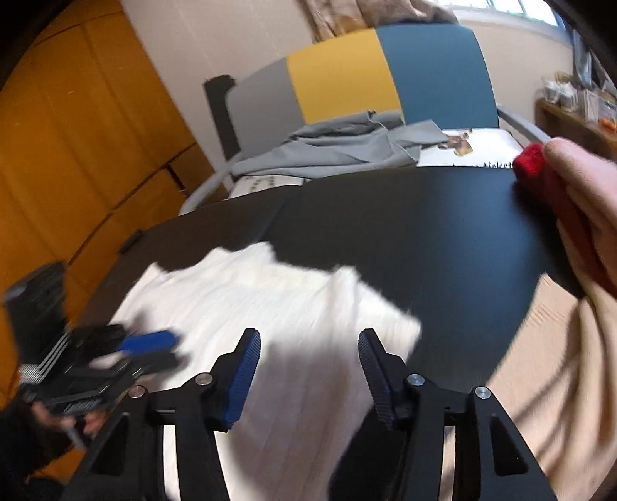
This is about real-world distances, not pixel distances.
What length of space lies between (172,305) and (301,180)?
0.539m

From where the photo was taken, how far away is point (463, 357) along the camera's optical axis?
139 mm

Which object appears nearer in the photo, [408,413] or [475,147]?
[408,413]

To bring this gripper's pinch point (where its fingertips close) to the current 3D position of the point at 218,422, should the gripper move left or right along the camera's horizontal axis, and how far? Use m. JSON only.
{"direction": "left", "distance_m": 0.029}

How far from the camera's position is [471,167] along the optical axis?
0.943ft

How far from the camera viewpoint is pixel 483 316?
0.496ft

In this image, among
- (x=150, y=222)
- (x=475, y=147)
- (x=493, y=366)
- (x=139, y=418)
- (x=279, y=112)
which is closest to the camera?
(x=139, y=418)

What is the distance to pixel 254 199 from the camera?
0.481m

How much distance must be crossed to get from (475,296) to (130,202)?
136.2 cm

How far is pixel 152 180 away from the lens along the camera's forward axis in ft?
3.419

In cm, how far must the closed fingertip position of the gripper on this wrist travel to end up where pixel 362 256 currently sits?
14.3

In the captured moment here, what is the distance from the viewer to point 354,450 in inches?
4.80

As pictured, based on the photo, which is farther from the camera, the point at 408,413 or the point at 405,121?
the point at 405,121

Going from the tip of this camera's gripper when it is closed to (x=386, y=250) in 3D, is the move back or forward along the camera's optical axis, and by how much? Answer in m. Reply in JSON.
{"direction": "forward", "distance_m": 0.113}

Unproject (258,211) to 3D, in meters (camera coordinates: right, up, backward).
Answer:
(-0.091, 0.108, -0.429)

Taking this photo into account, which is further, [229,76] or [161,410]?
[229,76]

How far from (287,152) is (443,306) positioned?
0.748 metres

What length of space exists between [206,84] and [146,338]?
1328 mm

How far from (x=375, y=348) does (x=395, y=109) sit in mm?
859

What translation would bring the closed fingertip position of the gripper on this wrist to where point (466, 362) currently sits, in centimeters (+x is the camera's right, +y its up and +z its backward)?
(11.5, -3.1, -0.6)

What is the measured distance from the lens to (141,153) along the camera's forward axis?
0.954m

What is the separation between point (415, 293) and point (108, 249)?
1247mm

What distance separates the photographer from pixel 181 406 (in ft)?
0.183

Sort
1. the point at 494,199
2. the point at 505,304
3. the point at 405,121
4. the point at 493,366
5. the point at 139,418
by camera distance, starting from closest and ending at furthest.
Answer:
the point at 139,418, the point at 493,366, the point at 505,304, the point at 494,199, the point at 405,121

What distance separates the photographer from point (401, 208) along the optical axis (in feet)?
0.922

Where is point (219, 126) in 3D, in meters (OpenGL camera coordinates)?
(-0.466, 0.756, -1.031)

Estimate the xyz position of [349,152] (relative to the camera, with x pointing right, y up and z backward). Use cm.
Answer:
(12.2, 34.6, -63.4)
